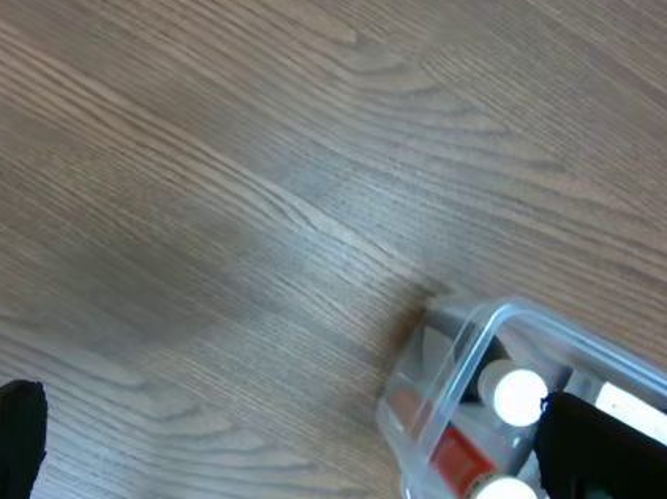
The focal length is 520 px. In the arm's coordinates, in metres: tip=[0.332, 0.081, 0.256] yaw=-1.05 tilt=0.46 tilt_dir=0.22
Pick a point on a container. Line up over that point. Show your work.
Container: pixel (489, 346)
Where the gripper would land: (232, 268)
Gap right in the picture ≈ 0.142 m
Gap up in the picture ≈ -0.036 m
Picture right, in the arm's axes = (cos(yaw), sin(yaw)) = (cos(-1.05), sin(-1.05)) = (0.498, -0.867)
Picture up, in the arm's axes = (-sin(yaw), cos(yaw)) = (0.867, 0.498)
Move = gap right · picture right + gap up · picture up = 0.142 · (0.498, -0.867) + (-0.036) · (0.867, 0.498) = (0.040, -0.141) m
Goal = tip + move = (0.332, 0.081) + (0.040, -0.141) = (0.372, -0.060) m
Distance to move = √(0.040² + (-0.141)²) = 0.147 m
Already lined up (within 0.02 m)? 0.147 ≥ 0.02, so no
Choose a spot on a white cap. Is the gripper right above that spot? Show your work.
White cap: pixel (511, 386)
Where the gripper would land: (232, 268)
Gap right in the picture ≈ 0.137 m
Gap up in the picture ≈ -0.049 m
Picture right, in the arm's axes = (cos(yaw), sin(yaw)) = (cos(-1.05), sin(-1.05)) = (0.498, -0.867)
Picture up, in the arm's axes = (-sin(yaw), cos(yaw)) = (0.867, 0.498)
Move = gap right · picture right + gap up · picture up = 0.137 · (0.498, -0.867) + (-0.049) · (0.867, 0.498) = (0.026, -0.143) m
Goal = tip + move = (0.332, 0.081) + (0.026, -0.143) = (0.358, -0.062) m
Distance to move = √(0.026² + (-0.143)²) = 0.145 m
Lined up (within 0.02 m)? 0.145 ≥ 0.02, so no
